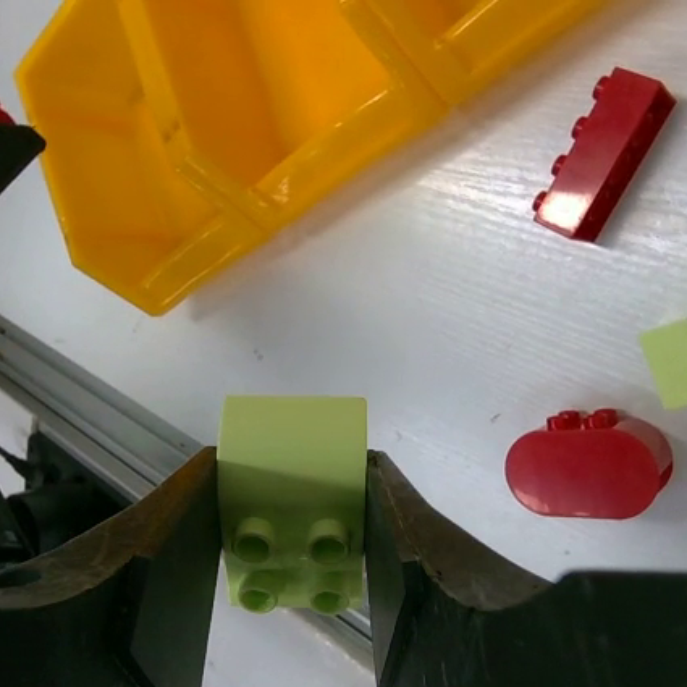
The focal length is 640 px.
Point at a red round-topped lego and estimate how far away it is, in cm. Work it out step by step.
Pixel: (600, 464)
Edge pixels: (589, 414), (589, 516)
Span in the image = 516 - 414 = 102 px
True span ~ 4.3 cm
Distance from the camera = focal length * true span / span in the image = 640 * 4.3 / 102 = 27.0 cm
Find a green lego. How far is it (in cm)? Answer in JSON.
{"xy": [291, 451], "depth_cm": 13.3}
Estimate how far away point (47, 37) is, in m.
0.394
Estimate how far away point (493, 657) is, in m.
0.048
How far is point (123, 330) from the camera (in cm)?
50.5
